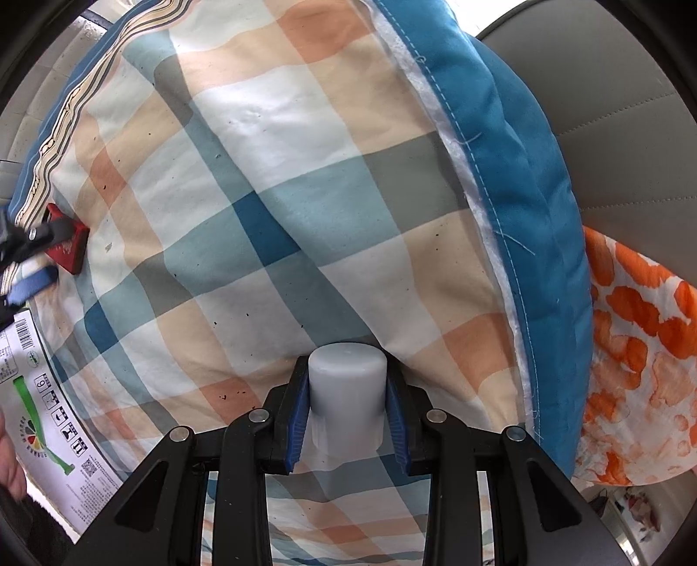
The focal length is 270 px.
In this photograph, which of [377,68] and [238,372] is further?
[238,372]

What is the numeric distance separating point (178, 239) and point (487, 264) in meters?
0.151

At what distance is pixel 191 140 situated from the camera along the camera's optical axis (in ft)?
0.345

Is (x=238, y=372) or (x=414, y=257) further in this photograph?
(x=238, y=372)

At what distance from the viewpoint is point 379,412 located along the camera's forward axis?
0.101 meters

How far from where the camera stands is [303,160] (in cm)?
9.9

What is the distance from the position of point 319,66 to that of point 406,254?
3.62 inches

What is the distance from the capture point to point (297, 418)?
0.246 feet

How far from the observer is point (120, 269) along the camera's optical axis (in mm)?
130

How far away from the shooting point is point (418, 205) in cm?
10.1

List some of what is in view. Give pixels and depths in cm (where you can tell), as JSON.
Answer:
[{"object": "pale grey cylinder", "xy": [347, 396], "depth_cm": 9.3}, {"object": "printed cardboard carton", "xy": [42, 388]}]

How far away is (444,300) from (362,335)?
1.59 inches

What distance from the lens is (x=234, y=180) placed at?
11.0cm

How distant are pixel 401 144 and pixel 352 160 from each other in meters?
0.021

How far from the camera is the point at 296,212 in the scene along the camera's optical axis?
4.12 inches

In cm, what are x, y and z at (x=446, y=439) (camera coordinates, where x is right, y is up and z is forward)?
(2.7, -3.8, 6.0)

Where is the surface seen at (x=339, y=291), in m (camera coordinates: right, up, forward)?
(-0.003, 0.002, 0.117)
